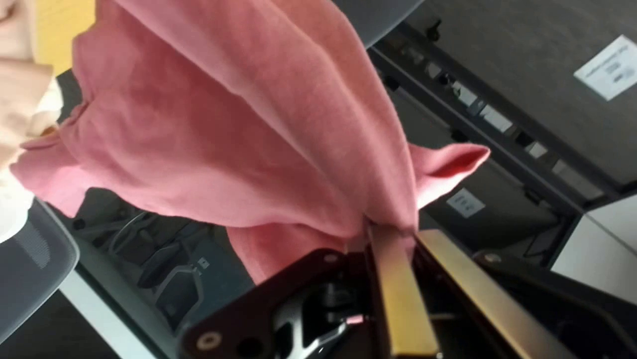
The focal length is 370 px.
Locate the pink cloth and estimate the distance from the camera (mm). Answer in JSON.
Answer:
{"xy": [239, 129], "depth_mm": 157}

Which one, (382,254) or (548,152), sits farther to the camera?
(548,152)

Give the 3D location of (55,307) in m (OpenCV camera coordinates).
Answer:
(-2.358, 1.121, 3.257)

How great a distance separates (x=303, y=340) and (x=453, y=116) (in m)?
2.019

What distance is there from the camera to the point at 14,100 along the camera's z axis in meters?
0.241

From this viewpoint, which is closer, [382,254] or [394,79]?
[382,254]

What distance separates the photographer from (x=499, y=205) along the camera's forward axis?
213.7 cm

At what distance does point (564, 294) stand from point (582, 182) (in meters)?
2.042

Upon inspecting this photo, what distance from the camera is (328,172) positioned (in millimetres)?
131

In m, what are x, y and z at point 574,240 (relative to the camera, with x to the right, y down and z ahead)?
(1.235, 0.285, 1.778)

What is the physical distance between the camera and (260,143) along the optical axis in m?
0.154

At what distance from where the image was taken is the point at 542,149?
1.798 m

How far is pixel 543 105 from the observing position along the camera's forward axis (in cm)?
166.2

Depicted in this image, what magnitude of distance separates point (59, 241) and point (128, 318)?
6.348 feet

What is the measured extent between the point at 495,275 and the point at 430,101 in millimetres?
1999

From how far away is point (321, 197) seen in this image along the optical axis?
5.68 inches

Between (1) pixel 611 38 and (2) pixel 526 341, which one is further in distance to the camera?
(1) pixel 611 38

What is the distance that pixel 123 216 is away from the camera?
2573mm
